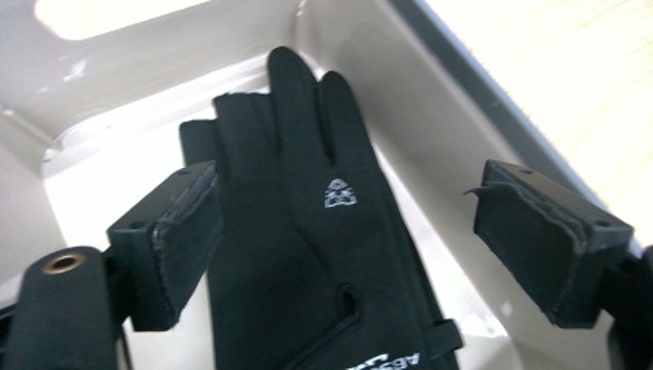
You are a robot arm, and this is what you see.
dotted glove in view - no
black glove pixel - 324,232
